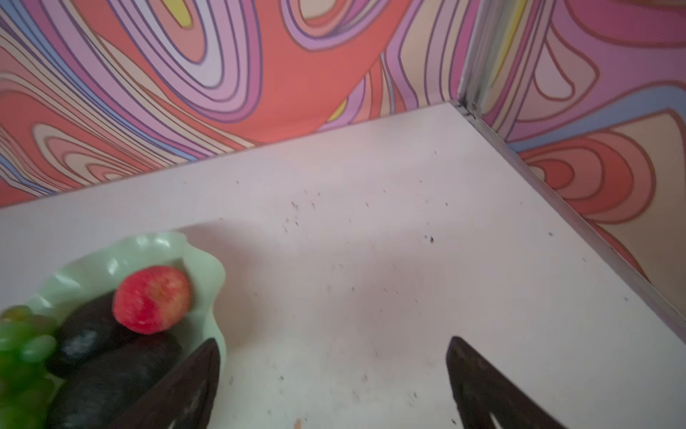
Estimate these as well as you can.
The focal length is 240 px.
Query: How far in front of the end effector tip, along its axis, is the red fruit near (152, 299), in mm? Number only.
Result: 97
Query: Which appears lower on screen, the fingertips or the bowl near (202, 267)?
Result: the fingertips
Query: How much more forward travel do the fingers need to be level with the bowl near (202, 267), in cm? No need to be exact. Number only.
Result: 12
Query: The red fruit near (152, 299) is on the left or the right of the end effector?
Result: left
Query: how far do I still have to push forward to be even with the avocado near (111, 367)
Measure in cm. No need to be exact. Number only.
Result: 6
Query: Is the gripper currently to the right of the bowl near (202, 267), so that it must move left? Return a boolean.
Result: true
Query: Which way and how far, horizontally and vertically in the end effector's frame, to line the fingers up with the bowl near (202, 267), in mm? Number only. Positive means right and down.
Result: (-121, 61)
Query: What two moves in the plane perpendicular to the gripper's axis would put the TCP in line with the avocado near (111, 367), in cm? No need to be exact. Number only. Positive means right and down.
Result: (-17, 10)
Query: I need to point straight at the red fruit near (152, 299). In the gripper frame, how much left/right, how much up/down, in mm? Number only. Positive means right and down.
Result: (-156, 72)
